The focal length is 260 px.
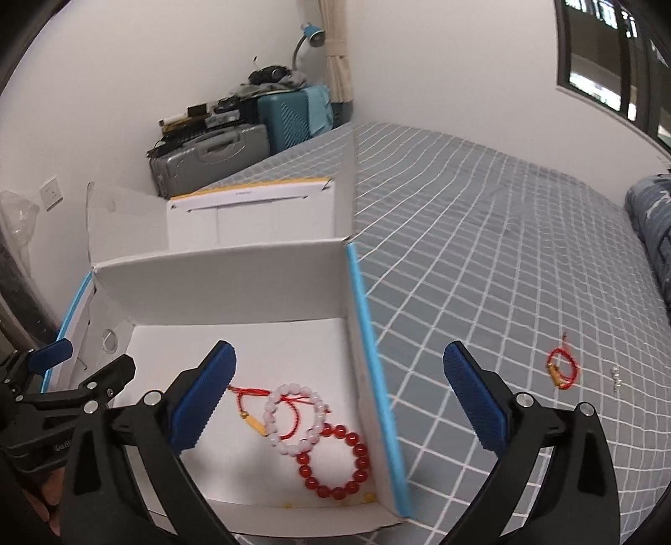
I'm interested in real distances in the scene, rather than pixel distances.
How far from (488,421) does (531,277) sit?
44.9cm

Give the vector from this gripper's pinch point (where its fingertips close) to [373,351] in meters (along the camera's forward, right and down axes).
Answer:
(0.032, 0.019, 0.014)

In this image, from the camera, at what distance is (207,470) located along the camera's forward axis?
0.570ft

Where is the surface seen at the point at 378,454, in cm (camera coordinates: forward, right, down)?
(14.2, 2.4, 12.3)

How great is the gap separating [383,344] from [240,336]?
0.173 m

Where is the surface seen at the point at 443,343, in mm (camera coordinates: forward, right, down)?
(291, 124, 86)

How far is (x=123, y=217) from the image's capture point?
0.283 m

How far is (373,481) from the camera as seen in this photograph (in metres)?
0.177

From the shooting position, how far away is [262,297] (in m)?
0.280

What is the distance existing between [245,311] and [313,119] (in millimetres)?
1021

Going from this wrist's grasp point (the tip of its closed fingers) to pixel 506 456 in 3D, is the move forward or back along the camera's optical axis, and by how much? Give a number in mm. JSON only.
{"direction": "back", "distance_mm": 87}

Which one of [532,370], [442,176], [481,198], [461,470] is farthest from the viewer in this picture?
[442,176]

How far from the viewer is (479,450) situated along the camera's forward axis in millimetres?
186

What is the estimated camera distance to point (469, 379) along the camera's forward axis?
0.082m

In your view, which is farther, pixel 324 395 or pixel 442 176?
pixel 442 176

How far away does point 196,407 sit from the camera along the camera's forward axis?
0.069 m

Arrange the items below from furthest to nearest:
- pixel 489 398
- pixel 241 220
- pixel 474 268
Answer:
pixel 241 220
pixel 474 268
pixel 489 398

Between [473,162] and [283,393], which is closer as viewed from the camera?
[283,393]

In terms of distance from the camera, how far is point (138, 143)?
2.120 ft

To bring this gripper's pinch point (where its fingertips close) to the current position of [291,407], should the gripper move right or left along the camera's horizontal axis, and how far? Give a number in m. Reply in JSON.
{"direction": "left", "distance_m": 0.052}

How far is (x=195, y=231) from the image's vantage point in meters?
0.433

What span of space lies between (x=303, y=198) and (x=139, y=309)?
331 millimetres

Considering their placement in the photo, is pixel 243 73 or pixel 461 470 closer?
pixel 461 470

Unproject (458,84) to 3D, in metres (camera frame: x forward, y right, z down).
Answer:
(0.794, 0.489, -0.797)

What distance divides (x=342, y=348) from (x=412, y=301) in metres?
0.122

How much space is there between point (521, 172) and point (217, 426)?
3.638 ft

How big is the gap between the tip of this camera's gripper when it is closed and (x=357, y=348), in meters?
0.086
